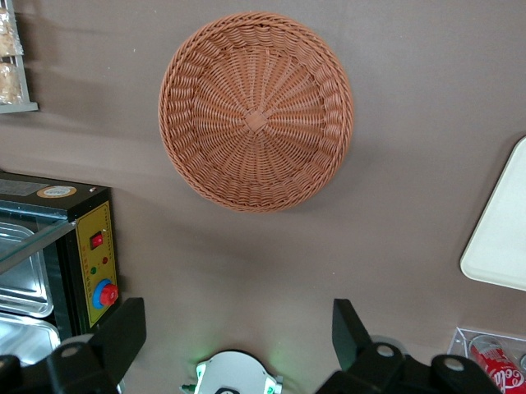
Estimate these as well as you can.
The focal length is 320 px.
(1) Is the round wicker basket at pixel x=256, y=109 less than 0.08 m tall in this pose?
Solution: Yes.
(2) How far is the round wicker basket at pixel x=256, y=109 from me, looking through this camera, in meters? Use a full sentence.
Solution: The image puts the round wicker basket at pixel x=256, y=109 at a depth of 0.510 m.
